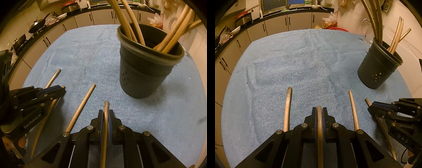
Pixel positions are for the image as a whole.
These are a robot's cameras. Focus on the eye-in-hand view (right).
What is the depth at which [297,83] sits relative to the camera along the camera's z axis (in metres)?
0.15

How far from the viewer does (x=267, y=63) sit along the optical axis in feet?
0.59

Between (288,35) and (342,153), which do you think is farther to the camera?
(288,35)

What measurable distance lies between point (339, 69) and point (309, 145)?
0.17m

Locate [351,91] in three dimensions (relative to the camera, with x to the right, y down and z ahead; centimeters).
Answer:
(6.5, 1.3, 15.1)

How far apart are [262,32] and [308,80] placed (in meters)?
1.38

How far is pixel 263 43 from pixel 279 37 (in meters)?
0.07

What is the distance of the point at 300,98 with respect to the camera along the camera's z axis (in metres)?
0.14

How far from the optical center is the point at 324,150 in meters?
0.09

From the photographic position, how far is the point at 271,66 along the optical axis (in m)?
0.17

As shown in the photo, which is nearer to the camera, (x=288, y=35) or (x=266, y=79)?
(x=266, y=79)

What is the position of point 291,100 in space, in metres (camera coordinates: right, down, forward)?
(-0.047, 0.028, 0.132)

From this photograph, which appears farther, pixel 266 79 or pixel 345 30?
pixel 345 30

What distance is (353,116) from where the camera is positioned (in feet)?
0.40

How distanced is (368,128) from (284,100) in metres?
0.16

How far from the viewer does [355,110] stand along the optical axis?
0.13 meters

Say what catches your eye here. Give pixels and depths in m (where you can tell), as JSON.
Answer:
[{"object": "blue cloth", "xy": [299, 62], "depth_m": 0.186}, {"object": "dark holder", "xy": [377, 70], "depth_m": 0.125}, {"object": "wooden chopstick", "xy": [319, 125]}]

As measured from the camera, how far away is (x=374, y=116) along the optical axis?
0.12 m
